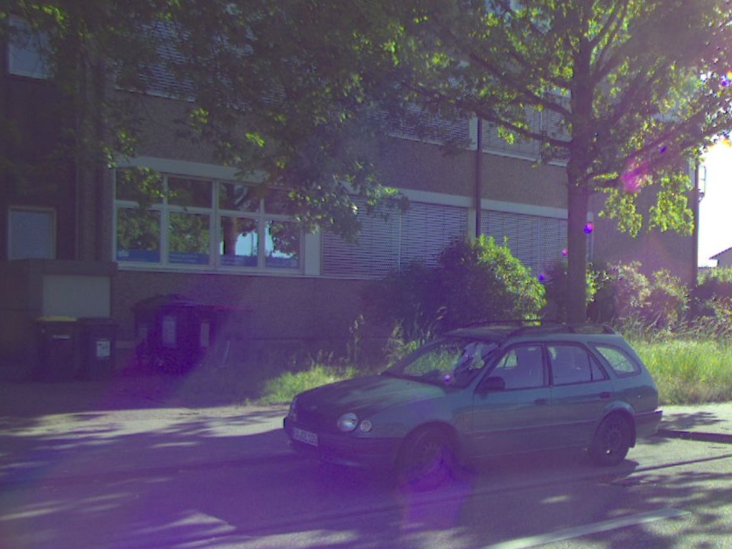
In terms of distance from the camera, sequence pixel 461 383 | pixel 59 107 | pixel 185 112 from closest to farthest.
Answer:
1. pixel 461 383
2. pixel 185 112
3. pixel 59 107

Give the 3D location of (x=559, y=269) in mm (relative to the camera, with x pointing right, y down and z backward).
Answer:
(5018, -141, -22086)

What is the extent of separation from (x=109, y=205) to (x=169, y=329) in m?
3.89

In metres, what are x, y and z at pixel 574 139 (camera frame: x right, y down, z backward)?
(4.05, -2.50, -16.51)

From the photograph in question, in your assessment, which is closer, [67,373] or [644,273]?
[67,373]

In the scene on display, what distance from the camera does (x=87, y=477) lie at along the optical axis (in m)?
7.93

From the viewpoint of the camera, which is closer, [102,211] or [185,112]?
[185,112]

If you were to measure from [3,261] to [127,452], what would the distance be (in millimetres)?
10941

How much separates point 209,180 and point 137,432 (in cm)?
1252

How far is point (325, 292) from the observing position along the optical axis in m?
22.5

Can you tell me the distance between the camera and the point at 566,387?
8.55 meters

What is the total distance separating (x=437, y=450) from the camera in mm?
7727

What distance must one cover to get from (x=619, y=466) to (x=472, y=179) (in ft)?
55.9

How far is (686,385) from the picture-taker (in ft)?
47.7

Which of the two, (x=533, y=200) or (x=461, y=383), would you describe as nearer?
(x=461, y=383)

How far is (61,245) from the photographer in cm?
1969

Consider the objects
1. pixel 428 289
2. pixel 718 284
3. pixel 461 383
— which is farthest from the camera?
pixel 718 284

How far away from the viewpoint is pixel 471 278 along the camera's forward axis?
699 inches

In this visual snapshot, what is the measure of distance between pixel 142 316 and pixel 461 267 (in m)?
6.55

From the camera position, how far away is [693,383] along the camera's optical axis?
14495 millimetres

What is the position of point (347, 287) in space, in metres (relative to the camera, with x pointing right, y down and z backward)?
(-0.43, 0.34, -22.86)

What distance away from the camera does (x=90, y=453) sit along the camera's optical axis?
8657 millimetres

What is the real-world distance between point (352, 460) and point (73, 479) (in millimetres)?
2428
